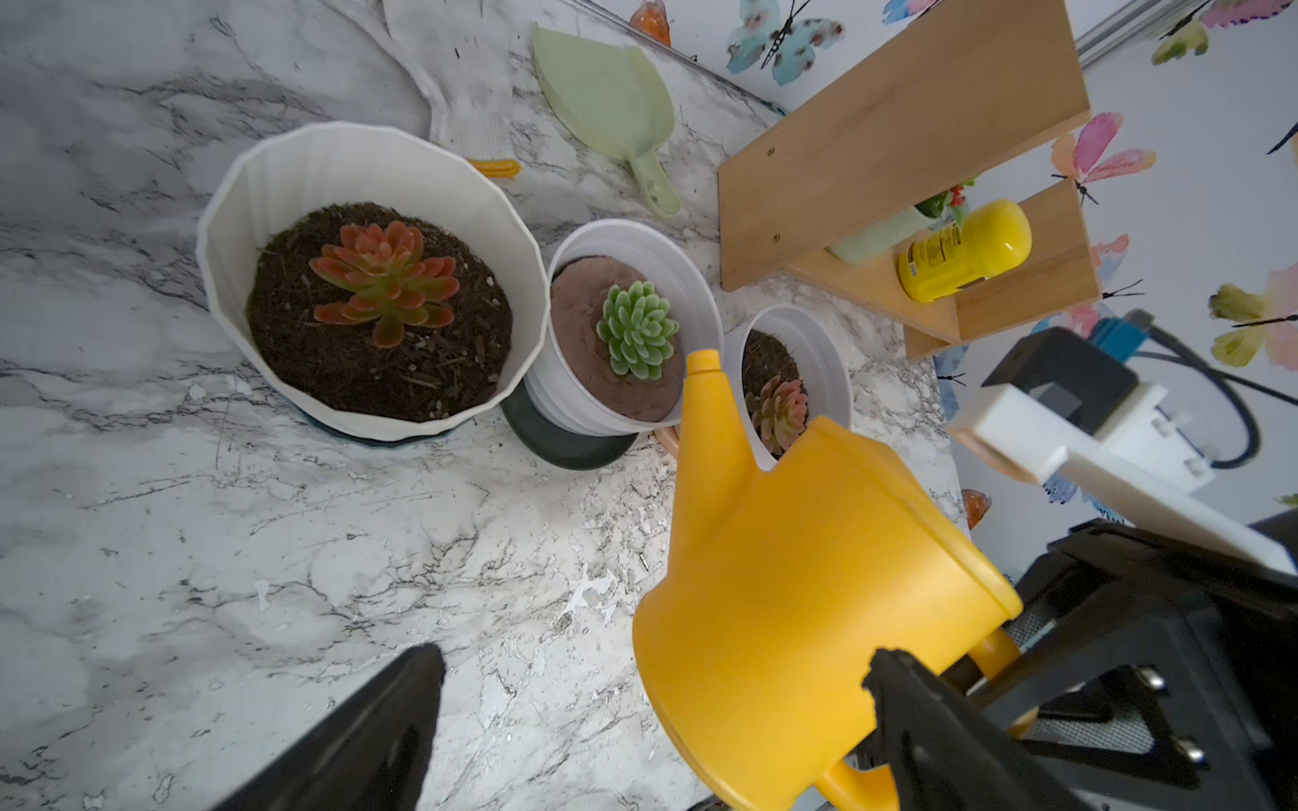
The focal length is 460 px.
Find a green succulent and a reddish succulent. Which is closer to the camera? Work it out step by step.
Green succulent: at (637, 328), depth ≈ 29.0 cm
Reddish succulent: at (380, 265), depth ≈ 21.9 cm
Compare the depths: 21.9 < 29.0
Answer: reddish succulent
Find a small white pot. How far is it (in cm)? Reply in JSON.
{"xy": [624, 240], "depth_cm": 31.5}
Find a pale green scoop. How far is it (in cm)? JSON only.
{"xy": [602, 82], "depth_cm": 46.1}
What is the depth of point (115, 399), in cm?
23.8
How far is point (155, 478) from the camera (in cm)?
24.0
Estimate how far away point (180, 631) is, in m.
0.235
